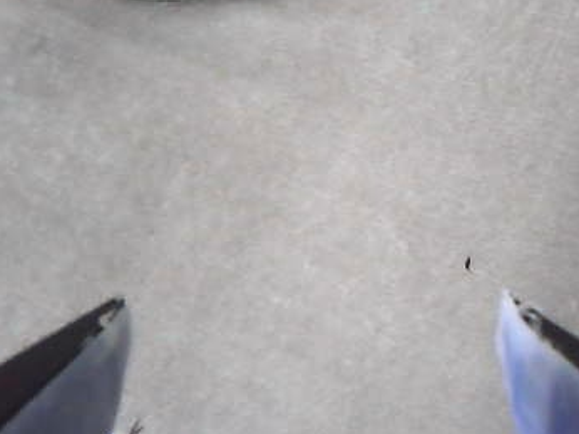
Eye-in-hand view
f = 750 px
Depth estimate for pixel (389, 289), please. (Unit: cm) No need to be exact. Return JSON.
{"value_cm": 33}

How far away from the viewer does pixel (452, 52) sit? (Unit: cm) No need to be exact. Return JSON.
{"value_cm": 36}

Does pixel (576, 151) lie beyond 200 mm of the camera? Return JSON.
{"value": true}

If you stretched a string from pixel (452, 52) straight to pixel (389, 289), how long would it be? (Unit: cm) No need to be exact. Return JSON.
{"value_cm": 12}

